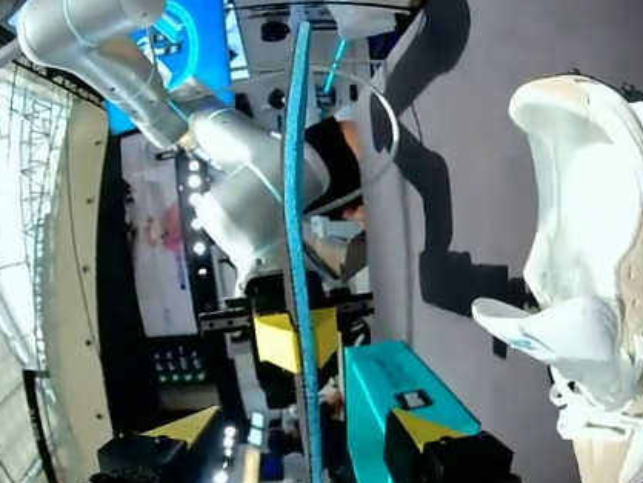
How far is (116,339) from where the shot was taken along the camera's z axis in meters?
4.697

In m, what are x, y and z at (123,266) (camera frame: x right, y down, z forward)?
(-3.553, 0.352, 5.092)

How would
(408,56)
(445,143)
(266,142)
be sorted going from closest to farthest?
(266,142), (445,143), (408,56)

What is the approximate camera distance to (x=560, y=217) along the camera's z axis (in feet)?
0.558

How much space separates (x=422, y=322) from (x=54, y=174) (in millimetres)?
6202

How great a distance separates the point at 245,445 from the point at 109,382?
2.732 meters

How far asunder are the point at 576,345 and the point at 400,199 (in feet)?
1.965

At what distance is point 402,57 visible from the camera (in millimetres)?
549

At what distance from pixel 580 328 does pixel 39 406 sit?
7.065 m

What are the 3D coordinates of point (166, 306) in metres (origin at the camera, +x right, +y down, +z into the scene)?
(-2.804, 1.123, 5.344)

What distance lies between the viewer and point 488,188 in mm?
368

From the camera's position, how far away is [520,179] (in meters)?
0.302

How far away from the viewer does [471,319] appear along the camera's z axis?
1.389ft

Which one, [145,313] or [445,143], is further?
[145,313]

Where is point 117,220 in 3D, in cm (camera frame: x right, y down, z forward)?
(-369.9, -50.3, 512.8)

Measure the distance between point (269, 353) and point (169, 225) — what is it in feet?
19.511

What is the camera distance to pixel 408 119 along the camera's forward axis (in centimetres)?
58.0

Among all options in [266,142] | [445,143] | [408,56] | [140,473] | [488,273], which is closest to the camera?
[140,473]

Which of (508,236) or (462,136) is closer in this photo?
(508,236)

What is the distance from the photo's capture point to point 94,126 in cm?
464.9

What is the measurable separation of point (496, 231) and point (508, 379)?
18.2cm

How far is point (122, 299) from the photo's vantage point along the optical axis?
4955 millimetres

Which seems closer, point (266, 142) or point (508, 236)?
point (508, 236)
